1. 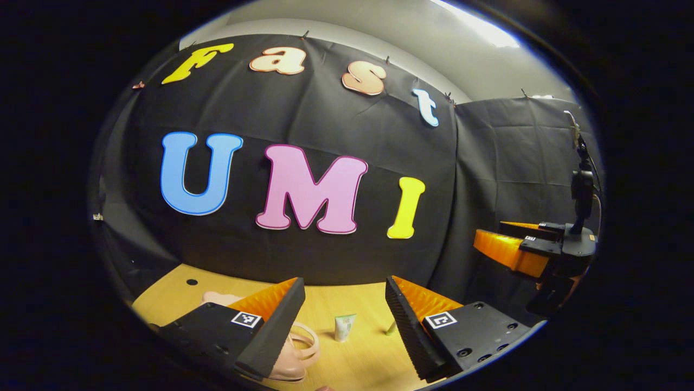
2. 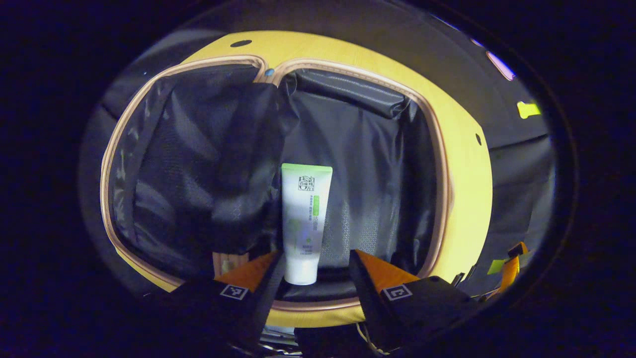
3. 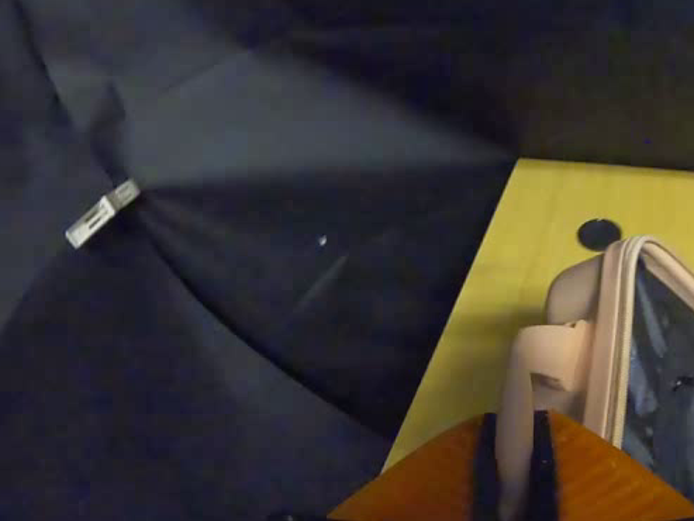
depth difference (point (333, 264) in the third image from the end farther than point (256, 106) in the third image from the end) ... 17.6 cm
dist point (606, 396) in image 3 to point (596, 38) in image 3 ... 38.1 cm
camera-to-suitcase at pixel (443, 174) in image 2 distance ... 20.0 cm
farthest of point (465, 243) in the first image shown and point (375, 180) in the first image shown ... Point (465, 243) in the first image shown
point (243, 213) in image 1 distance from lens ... 55.4 cm
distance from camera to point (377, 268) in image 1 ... 77.4 cm
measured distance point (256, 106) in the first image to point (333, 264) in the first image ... 80.3 cm
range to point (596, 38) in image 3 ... 32.7 cm
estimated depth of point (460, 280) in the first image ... 78.9 cm
